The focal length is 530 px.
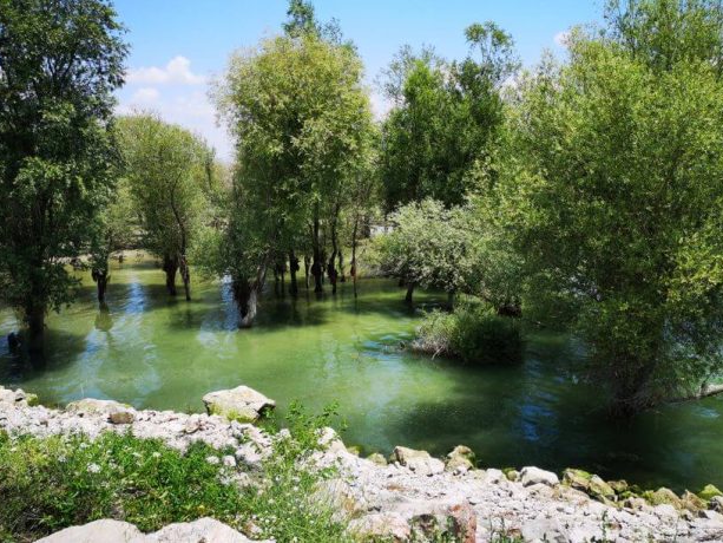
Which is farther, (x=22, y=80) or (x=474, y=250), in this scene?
(x=474, y=250)

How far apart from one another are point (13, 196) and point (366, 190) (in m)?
29.3

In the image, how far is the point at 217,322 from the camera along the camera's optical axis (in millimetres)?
34942

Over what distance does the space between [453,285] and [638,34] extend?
15.4 meters

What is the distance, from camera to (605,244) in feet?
54.9

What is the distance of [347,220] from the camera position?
48.5m

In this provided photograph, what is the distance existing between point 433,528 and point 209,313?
31341 millimetres

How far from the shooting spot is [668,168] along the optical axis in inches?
615

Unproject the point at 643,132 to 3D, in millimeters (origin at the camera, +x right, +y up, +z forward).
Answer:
(8656, 4257, 15826)

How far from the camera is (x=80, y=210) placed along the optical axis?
2664 cm

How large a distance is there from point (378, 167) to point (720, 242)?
3379 centimetres

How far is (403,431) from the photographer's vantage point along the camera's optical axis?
18618 millimetres

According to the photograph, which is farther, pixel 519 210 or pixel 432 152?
pixel 432 152

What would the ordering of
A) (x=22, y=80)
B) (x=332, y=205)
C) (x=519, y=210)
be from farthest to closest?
(x=332, y=205) > (x=22, y=80) > (x=519, y=210)

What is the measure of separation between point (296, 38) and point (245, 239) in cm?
1328

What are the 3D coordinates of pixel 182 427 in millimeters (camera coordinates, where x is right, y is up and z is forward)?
(-5242, -4587, 15885)

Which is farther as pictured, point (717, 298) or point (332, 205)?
point (332, 205)

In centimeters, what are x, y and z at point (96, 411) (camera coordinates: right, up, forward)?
(-864, -456, 1782)

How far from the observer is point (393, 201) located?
50282 millimetres

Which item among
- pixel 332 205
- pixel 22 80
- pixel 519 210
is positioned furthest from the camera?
pixel 332 205

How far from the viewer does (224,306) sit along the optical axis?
132ft

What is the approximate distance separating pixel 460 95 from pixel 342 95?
18339 millimetres

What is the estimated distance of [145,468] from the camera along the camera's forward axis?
31.3ft
